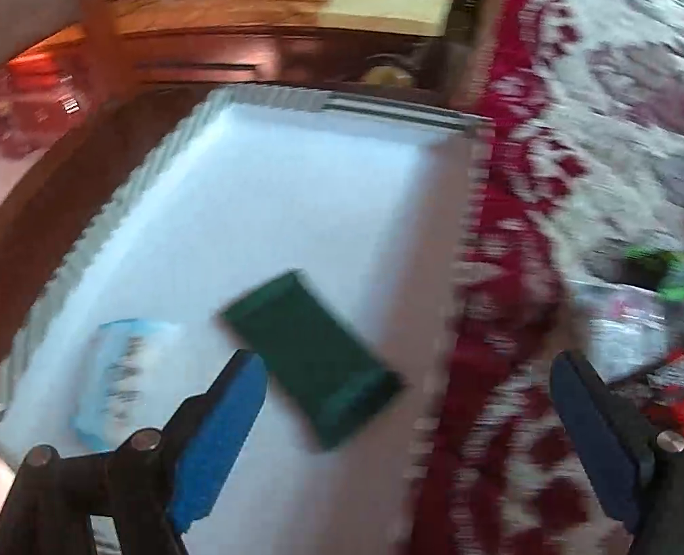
Point to a dark green packet, then give the depth in m.
=> column 312, row 350, 0.208 metres
Where in the image can you see a blue-and-white packet?
=> column 124, row 371
What's the z-distance of the surface at column 653, row 70 from the camera? Reply in plain English.
=> Depth: 0.360 metres.
